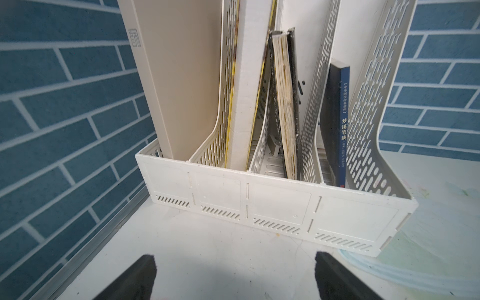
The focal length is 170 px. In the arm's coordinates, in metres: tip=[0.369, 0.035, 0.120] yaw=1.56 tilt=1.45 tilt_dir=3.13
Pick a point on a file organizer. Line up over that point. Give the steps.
File organizer: pixel (259, 205)
Spot straight below the gripper: below the image
Gap right in the image: about 0.033 m
Gap up in the image: about 0.100 m
Image right, in the arm's axes = (cos(yaw), sin(yaw)) = (cos(1.56), sin(1.56)) = (0.011, 1.000)
Image up, in the arm's axes = (-sin(yaw), cos(yaw)) = (-1.000, 0.011)
Move = gap right * image right + gap up * image up = 0.033 * (0.011, 1.000) + 0.100 * (-1.000, 0.011) = (-0.100, 0.034) m
Goal = tip + move = (0.369, 0.035) + (-0.100, 0.034) = (0.269, 0.069) m
Length of the move = sqrt((-0.100)^2 + 0.034^2) = 0.106 m
Already lined up (within 0.02 m)? 0.106 >= 0.02, so no
